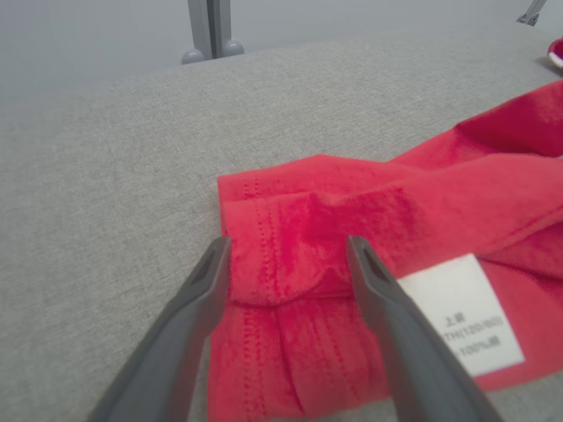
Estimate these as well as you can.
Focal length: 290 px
Q1. the spot at (457, 203) further from lens than the grey post seen at (210, 30)
(yes/no)
A1. no

Q2. the spot at (27, 218) further from lens than the spot at (350, 108)
(yes/no)
A2. no

Q3. the spot at (162, 126) further from lens than the spot at (189, 361)
(yes/no)
A3. yes

Q4. the spot at (419, 340) further from lens than the spot at (347, 388)
(yes/no)
A4. no

